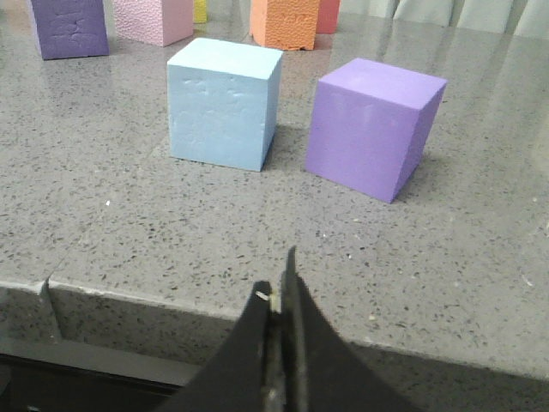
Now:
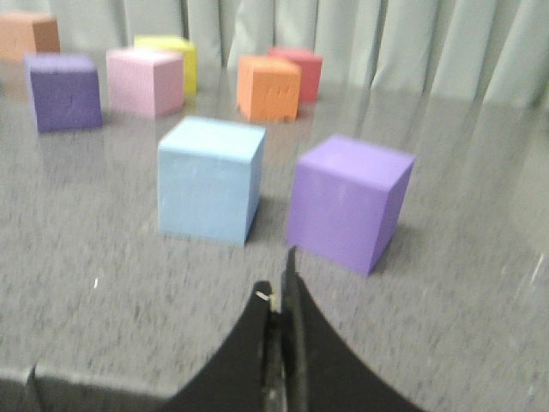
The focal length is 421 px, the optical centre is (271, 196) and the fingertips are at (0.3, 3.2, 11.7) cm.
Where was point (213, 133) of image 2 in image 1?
[226, 53]
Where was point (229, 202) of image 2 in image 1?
[244, 125]
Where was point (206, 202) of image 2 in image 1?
[220, 125]
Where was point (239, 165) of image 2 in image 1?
[255, 86]
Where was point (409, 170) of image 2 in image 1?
[440, 93]
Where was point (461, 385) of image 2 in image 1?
[490, 308]
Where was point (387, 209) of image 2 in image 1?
[415, 133]
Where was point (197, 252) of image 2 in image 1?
[212, 176]
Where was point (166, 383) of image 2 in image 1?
[183, 299]
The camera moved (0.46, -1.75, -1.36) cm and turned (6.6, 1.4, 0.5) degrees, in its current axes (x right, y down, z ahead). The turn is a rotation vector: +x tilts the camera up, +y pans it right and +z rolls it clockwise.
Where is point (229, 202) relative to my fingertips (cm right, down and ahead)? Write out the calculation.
Same point in image 1: (244, 125)
Lens distortion: small
Corrected for the turn = (244, 125) rotated by (-6.6, -1.4, -0.5) degrees = (234, 174)
Disparity in y = 174 − 202 = -28 px
Pixels from centre = 174 − 196 = -22 px
Depth = (focal length × move down − pixels from centre × move ahead) / disparity = (421 × (-1.75) − (-22) × (-1.36)) / (-28) = (-736.75 − 29.92) / (-28) = -766.67 / (-28) = 27.4 cm
Right of the camera = (x − centre x) × depth / focal length = (229 − 271) × 27.4 / 421 = -2.7 cm
Down from the camera = (y − centre y) × depth / focal length = (202 − 196) × 27.4 / 421 = 0.4 cm
Offset = (right, down, depth) − fingertips = (-2.7, 0.4, 27.4) − (0.3, 3.2, 11.7) = (-3.0, -2.8, 15.7) cm
Would closing now pinch that exact spot? no
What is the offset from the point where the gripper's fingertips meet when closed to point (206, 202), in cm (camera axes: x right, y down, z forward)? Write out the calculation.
Same point in image 1: (220, 125)
Lens distortion: small
Corrected for the turn = (220, 125) rotated by (-6.6, -1.4, -0.5) degrees = (210, 174)
Disparity in y = 174 − 202 = -28 px
Pixels from centre = 174 − 196 = -22 px
Depth = (focal length × move down − pixels from centre × move ahead) / disparity = (421 × (-1.75) − (-22) × (-1.36)) / (-28) = (-736.75 − 29.92) / (-28) = -766.67 / (-28) = 27.4 cm
Right of the camera = (x − centre x) × depth / focal length = (206 − 271) × 27.4 / 421 = -4.2 cm
Down from the camera = (y − centre y) × depth / focal length = (202 − 196) × 27.4 / 421 = 0.4 cm
Offset = (right, down, depth) − fingertips = (-4.2, 0.4, 27.4) − (0.3, 3.2, 11.7) = (-4.5, -2.8, 15.7) cm
Would closing now pinch that exact spot? no
